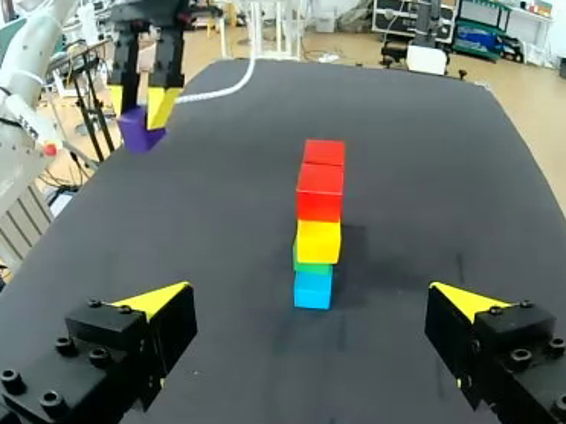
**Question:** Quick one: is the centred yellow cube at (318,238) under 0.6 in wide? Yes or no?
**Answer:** no

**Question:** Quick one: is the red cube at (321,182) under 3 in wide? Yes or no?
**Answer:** yes

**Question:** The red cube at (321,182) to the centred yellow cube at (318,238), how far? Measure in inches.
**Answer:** Just about 1.6 in.

